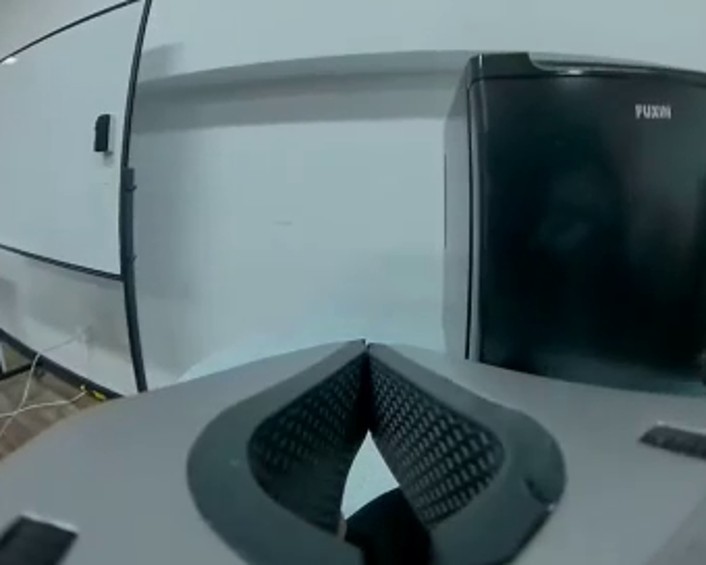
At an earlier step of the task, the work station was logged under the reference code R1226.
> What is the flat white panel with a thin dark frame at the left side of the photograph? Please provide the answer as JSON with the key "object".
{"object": "whiteboard"}
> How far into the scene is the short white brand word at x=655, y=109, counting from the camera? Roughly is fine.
approx. 0.21 m
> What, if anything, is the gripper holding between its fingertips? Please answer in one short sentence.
The gripper is not visibly holding anything between its fingertips.
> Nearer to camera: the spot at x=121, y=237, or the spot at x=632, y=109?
the spot at x=632, y=109
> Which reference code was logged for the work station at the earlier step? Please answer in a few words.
Reference code R1226
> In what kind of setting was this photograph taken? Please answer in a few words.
An indoor room with white walls
